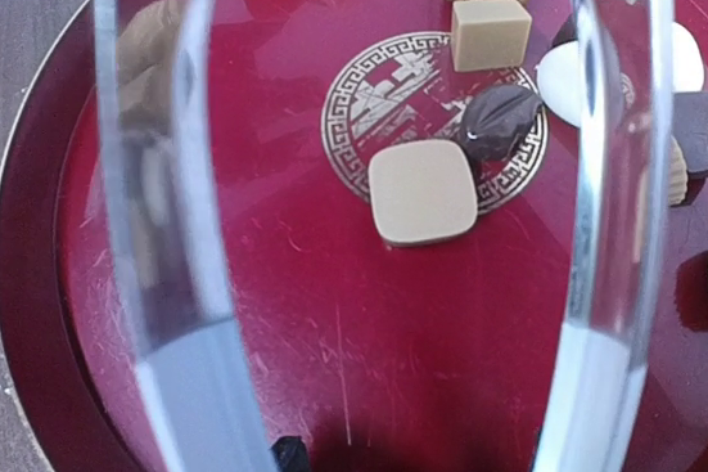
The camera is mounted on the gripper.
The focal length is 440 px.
1. Working up from the photo's lower edge, would the tan square @ <422, 185> be met later than the tan chocolate @ <490, 28>?
no
2. Which way should the tan chocolate @ <490, 28> slide to reach the nearer side edge of the photo, left or right?
right
